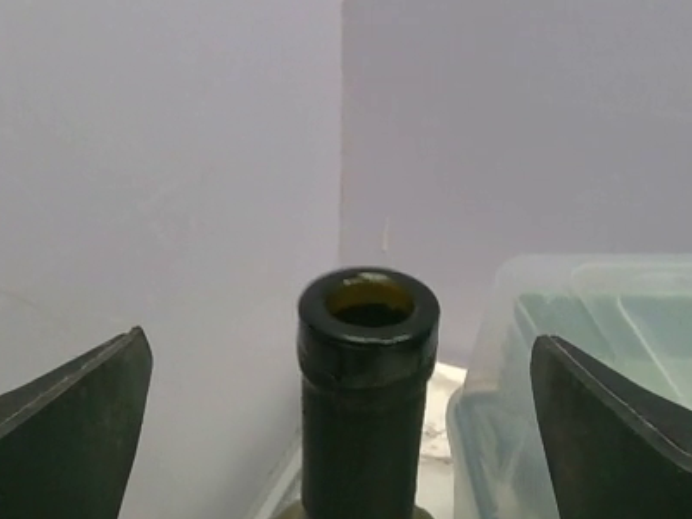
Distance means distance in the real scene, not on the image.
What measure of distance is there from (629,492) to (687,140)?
41.1 cm

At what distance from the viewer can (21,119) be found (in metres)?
0.232

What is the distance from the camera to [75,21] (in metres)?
0.246

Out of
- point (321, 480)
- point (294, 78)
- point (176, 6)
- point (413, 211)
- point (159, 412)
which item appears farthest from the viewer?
point (413, 211)

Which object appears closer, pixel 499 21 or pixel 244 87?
pixel 244 87

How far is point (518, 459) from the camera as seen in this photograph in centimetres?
27.8

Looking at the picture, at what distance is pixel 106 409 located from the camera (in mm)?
125

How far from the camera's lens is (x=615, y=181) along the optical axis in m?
0.472

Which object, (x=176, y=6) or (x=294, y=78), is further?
(x=294, y=78)

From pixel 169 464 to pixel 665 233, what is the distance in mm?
365

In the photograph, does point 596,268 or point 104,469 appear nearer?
point 104,469

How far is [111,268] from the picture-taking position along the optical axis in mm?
293

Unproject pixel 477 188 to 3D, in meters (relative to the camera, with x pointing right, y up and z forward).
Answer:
(0.100, 0.054, 0.514)

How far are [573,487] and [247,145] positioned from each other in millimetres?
304

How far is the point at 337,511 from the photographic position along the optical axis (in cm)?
16.0

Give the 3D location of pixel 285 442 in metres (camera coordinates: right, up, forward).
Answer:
(-0.048, -0.145, 0.537)

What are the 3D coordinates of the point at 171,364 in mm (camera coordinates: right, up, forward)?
(-90, -55, 354)

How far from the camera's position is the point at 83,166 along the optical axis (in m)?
0.265

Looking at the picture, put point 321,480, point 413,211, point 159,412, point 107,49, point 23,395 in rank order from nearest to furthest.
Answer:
1. point 23,395
2. point 321,480
3. point 107,49
4. point 159,412
5. point 413,211

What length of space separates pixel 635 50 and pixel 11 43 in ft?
1.206

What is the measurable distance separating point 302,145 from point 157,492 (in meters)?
0.236

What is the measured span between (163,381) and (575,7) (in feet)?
1.122

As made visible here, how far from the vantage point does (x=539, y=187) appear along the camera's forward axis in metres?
0.495
